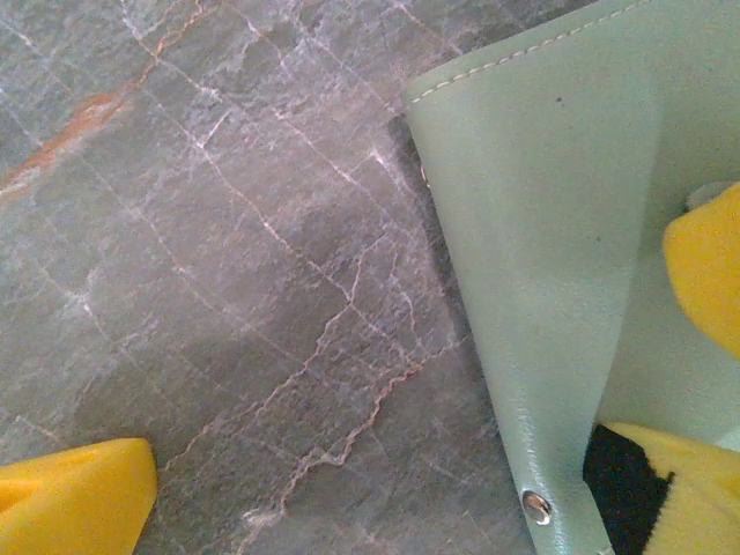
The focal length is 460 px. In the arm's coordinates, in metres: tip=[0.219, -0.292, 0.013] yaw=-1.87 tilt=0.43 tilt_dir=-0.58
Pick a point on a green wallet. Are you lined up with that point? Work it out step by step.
Green wallet: at (567, 138)
Spot straight below the gripper: (367, 438)
Error right in the image ≈ 0.036 m
Error up in the image ≈ 0.059 m
Image right, in the arm's axes = (cos(yaw), sin(yaw)) = (cos(-1.87), sin(-1.87)) = (-0.295, -0.956)
Image up, in the arm's axes = (-sin(yaw), cos(yaw)) = (0.956, -0.295)
Move = error right · image right + error up · image up = 0.036 · (-0.295, -0.956) + 0.059 · (0.956, -0.295) = (0.046, -0.052) m
Target = tip + move = (0.219, -0.292) + (0.046, -0.052) = (0.265, -0.344) m
Length of the move = √(0.046² + (-0.052)²) = 0.069 m
Lined up (within 0.02 m)? 0.069 ≥ 0.02, so no
